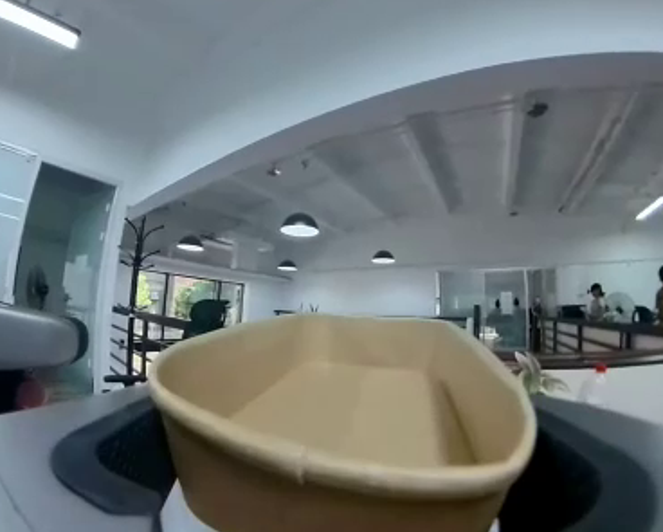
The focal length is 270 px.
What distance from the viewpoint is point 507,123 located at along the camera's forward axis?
9.834ft

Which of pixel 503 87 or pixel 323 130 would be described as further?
pixel 323 130

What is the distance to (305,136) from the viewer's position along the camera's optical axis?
153.2cm

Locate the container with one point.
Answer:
[341,451]

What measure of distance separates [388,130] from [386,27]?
2.424 meters

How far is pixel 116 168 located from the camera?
8.369 feet

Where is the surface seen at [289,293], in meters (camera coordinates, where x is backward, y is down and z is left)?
(-7.199, 0.725, 1.132)

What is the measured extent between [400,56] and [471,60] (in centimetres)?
36.9

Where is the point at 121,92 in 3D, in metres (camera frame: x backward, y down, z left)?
(-2.474, -2.092, 2.553)

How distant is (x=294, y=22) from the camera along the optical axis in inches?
68.45

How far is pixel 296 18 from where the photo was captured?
5.703 ft

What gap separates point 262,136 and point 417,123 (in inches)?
104.97

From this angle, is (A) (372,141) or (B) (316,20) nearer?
(B) (316,20)

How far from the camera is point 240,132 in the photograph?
5.706ft

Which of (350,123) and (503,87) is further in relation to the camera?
(350,123)

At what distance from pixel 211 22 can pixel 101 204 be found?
2.337m

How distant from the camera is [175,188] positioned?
7.423ft

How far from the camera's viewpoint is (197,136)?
6.949ft
